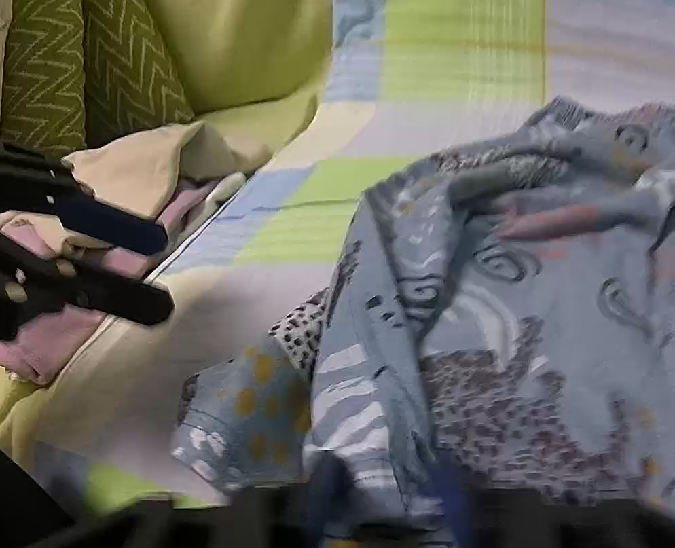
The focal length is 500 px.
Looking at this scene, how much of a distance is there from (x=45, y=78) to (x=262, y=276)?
0.653 meters

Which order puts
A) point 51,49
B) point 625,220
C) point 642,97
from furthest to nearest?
point 51,49, point 642,97, point 625,220

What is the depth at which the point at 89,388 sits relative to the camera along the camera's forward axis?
0.827 feet

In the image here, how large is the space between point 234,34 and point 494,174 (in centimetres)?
57.2

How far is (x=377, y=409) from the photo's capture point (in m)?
0.127

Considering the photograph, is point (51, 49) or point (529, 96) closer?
point (529, 96)

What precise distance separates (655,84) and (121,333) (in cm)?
49.1

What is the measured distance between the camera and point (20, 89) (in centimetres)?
65.8

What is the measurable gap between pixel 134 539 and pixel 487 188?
0.216m

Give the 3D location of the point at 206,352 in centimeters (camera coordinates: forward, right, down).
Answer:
(25.7, -6.9, 4.0)

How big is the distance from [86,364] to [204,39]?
23.49 inches

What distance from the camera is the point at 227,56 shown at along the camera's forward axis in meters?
0.692

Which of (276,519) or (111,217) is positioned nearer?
(276,519)

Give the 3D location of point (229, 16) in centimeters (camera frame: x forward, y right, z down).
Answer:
(65.2, -15.9, -37.6)

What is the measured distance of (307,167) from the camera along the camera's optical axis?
42.2 cm

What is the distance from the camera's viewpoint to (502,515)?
0.250ft

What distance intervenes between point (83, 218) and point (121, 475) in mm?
125

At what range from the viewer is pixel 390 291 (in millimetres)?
180

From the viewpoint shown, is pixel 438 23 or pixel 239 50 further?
pixel 239 50

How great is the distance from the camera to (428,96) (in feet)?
1.564

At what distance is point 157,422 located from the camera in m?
0.220

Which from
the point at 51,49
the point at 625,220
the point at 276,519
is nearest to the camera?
the point at 276,519

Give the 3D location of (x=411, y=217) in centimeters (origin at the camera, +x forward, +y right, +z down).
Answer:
(21.6, 3.2, -2.5)
